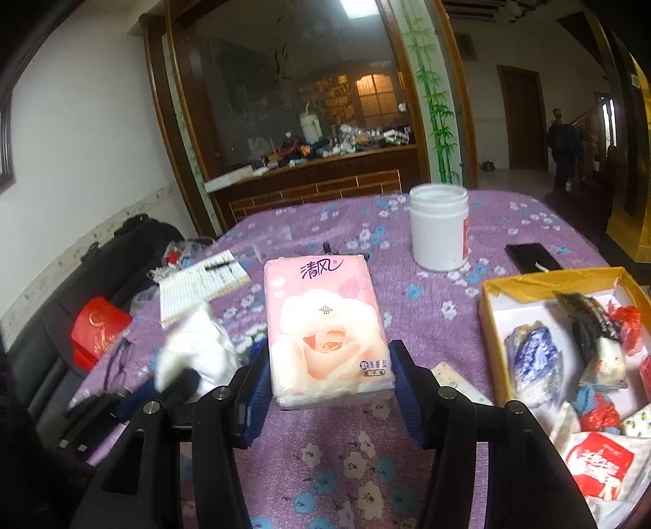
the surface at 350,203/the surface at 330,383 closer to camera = surface at 330,383
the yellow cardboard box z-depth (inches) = 6.9
